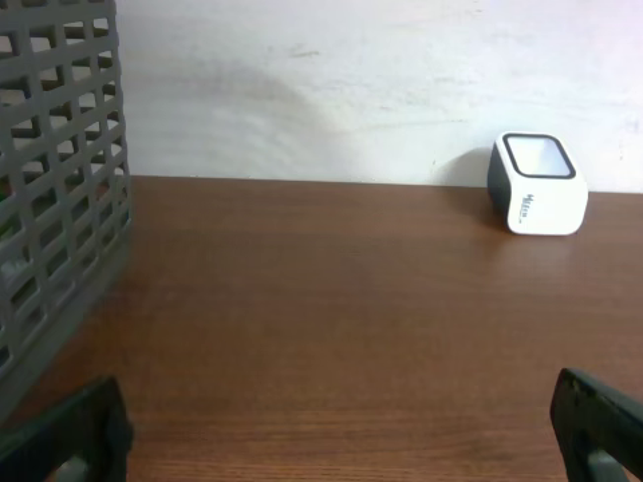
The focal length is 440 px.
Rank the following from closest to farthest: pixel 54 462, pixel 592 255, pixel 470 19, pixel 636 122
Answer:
1. pixel 54 462
2. pixel 592 255
3. pixel 470 19
4. pixel 636 122

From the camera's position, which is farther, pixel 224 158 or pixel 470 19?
pixel 224 158

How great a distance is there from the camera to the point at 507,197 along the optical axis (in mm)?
498

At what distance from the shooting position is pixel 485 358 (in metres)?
0.334

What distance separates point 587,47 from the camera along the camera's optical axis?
52.7 cm

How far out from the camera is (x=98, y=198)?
0.356 m

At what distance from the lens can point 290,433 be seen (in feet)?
0.908

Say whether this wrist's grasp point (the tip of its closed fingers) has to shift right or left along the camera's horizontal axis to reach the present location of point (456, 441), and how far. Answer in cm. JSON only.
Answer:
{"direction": "right", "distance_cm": 8.2}

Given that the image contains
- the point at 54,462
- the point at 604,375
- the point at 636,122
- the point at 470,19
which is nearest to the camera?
the point at 54,462

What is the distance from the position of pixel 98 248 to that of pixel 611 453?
36.7 centimetres

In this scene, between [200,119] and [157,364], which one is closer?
[157,364]

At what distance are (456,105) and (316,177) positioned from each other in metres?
0.216

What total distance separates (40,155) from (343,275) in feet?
0.866

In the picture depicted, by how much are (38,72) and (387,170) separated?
456 millimetres

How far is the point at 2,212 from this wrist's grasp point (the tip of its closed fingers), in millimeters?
226

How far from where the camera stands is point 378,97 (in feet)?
1.878

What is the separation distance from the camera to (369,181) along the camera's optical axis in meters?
0.632

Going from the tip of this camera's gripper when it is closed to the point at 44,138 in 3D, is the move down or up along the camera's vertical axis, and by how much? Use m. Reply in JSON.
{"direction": "up", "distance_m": 0.094}

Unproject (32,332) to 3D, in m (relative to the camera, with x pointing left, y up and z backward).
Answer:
(0.182, -0.058, -0.282)

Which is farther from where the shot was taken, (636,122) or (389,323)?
(636,122)

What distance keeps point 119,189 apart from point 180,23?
276mm

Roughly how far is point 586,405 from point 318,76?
0.545m

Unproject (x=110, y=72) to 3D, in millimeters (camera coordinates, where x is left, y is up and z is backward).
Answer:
(152, 121, -320)

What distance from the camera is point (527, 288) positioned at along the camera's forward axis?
414 mm

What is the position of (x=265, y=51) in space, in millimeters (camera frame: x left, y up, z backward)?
(69, 239, -551)

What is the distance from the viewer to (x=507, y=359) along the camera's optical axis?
33.3 centimetres

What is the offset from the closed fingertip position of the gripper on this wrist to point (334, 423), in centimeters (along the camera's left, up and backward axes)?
(-0.5, -8.5, -18.7)
